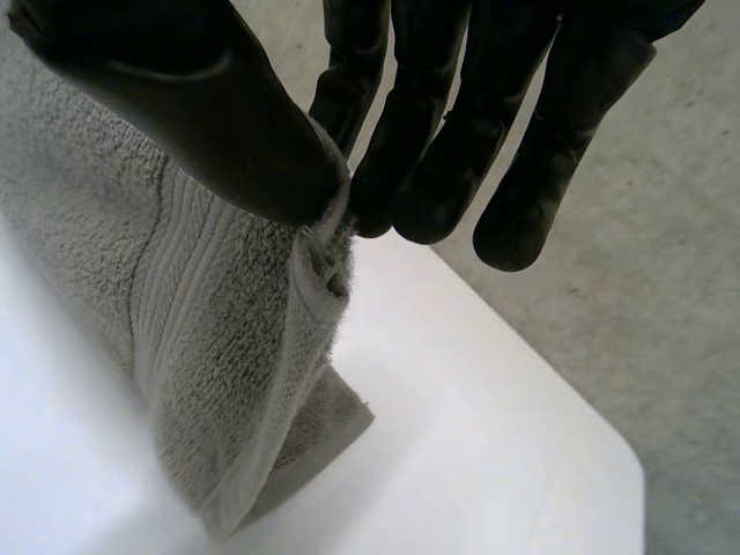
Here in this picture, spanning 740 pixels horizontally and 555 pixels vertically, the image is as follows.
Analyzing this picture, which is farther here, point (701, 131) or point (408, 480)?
point (701, 131)

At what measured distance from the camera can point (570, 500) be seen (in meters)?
0.51

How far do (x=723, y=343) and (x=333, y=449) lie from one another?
1.712 feet

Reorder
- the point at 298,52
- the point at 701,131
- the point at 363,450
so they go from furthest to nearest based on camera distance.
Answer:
1. the point at 298,52
2. the point at 701,131
3. the point at 363,450

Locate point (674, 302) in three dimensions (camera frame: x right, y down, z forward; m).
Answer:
(0.407, 0.038, 0.595)

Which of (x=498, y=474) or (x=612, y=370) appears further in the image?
(x=612, y=370)

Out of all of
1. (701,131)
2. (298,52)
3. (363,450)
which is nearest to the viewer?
(363,450)

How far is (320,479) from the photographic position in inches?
14.58

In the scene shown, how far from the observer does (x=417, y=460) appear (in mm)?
433

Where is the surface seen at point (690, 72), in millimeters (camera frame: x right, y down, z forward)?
(386, -240, 536)

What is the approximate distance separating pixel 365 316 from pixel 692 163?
442mm

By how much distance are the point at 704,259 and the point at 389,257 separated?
1.333ft

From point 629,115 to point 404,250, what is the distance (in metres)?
0.35

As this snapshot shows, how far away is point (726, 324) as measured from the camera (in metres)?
0.57

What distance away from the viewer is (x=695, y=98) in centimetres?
53.9

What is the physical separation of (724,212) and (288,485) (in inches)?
23.01

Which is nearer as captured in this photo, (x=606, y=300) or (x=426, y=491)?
(x=426, y=491)

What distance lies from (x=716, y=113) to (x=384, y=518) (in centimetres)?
58.0

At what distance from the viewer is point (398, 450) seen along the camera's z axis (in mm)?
431

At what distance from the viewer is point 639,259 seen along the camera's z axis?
606 mm

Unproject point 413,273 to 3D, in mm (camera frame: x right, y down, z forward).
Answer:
(70, 0, 676)

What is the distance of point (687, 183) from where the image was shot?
0.56 metres

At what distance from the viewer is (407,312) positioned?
1.965 ft
